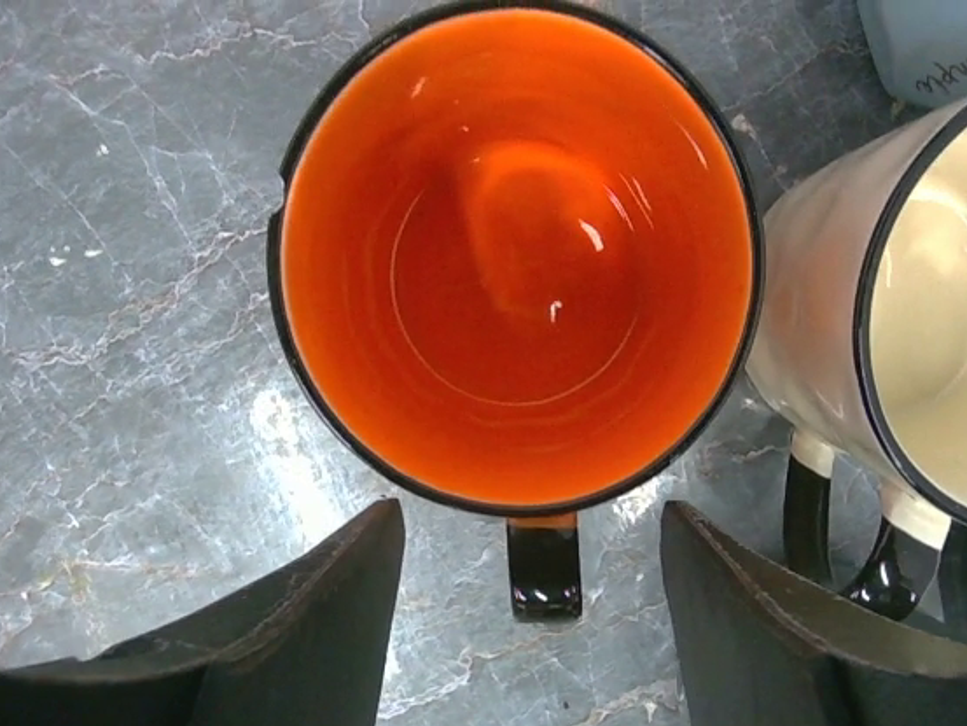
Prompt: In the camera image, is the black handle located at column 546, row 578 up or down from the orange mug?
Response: down

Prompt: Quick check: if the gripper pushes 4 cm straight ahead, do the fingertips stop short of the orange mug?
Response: yes

